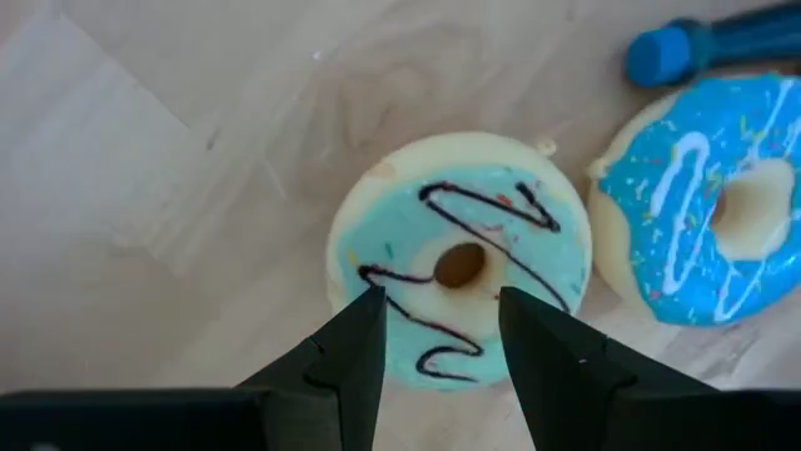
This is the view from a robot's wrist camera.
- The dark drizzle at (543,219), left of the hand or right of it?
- right
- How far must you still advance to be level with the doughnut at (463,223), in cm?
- 1.3 cm
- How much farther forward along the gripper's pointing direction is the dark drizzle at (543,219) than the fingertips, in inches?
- 0.7 in
